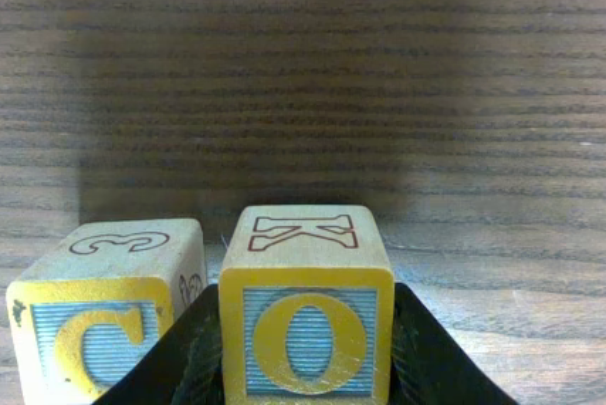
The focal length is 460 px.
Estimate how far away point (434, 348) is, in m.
0.069
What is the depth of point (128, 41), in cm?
10.2
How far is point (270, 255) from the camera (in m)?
0.079
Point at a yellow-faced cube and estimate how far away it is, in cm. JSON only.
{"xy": [100, 297], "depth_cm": 8.1}
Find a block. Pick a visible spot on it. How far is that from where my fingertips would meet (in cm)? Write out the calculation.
Where the fingertips would meet: at (291, 313), depth ≈ 9.5 cm
Block: at (308, 277), depth ≈ 7.5 cm
Ahead = object depth - fingertip depth = 7.5 - 9.5 = -2.0 cm
Right of the fingertips ≈ 0.3 cm
Down from the fingertips ≈ -1.3 cm
Distance = sqrt(ahead^2 + right^2 + down^2) = sqrt((-2.0)^2 + 0.3^2 + (-1.3)^2) = 2.4 cm
